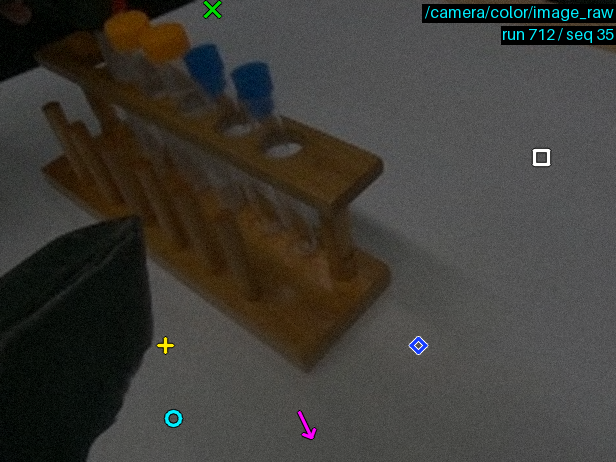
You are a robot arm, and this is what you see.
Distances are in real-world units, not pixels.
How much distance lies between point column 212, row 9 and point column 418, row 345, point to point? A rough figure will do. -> Approx. 17 in
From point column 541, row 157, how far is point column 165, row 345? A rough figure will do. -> Approx. 10 in
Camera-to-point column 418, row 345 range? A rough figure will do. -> Approx. 11 in
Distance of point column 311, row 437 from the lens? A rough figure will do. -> Approx. 10 in
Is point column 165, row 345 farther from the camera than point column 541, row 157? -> No
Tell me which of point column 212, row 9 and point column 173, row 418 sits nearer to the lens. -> Point column 173, row 418
